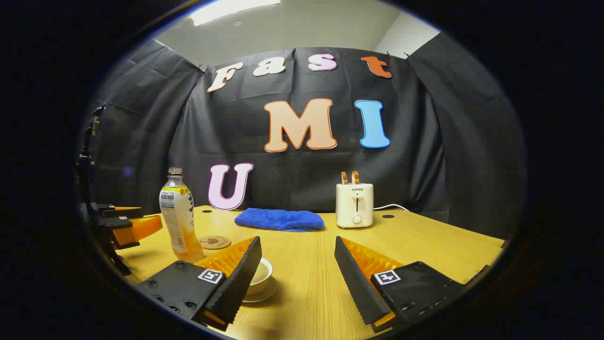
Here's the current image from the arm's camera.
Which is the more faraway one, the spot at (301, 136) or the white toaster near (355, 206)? the spot at (301, 136)
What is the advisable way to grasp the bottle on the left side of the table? Upright, gently around its body
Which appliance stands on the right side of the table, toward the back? A white toaster
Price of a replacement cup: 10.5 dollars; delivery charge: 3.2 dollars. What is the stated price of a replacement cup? 10.5 dollars
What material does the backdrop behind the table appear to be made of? The backdrop appears to be made of black fabric.
